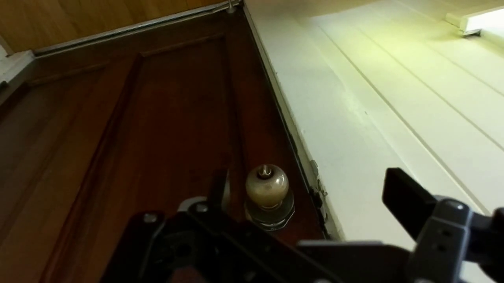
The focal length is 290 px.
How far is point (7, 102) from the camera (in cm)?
84.3
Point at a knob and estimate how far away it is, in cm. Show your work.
Pixel: (266, 183)
Edge pixels: (248, 174), (285, 196)
Span in the image = √((285 - 248)² + (196 - 174)²) = 43 px
Actual span ≈ 5.2 cm
Depth = focal length · actual span / span in the image = 290 · 5.2 / 43 = 35.1 cm
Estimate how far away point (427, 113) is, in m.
0.455
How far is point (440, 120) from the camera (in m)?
0.440
